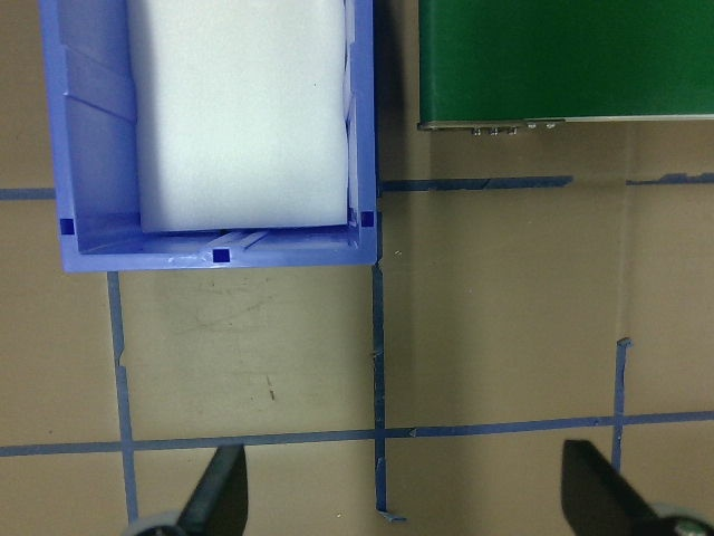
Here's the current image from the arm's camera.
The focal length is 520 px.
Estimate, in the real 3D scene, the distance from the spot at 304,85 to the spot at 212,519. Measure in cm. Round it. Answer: ~38 centimeters
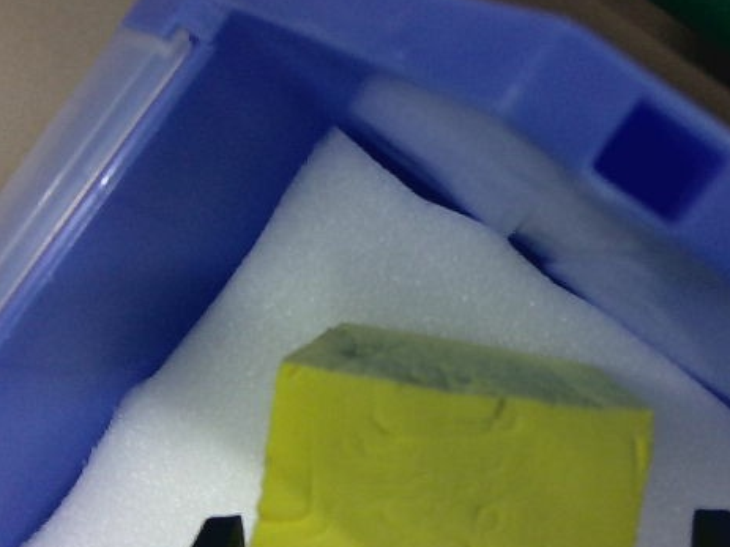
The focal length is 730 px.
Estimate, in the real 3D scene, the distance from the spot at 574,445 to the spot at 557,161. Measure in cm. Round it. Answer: ~6 centimeters
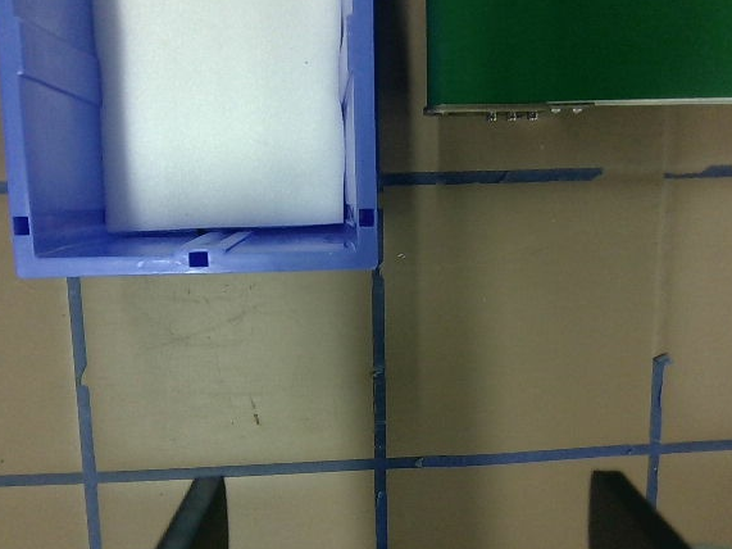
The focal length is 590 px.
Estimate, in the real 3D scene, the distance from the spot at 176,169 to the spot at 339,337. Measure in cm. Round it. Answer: ~18 centimeters
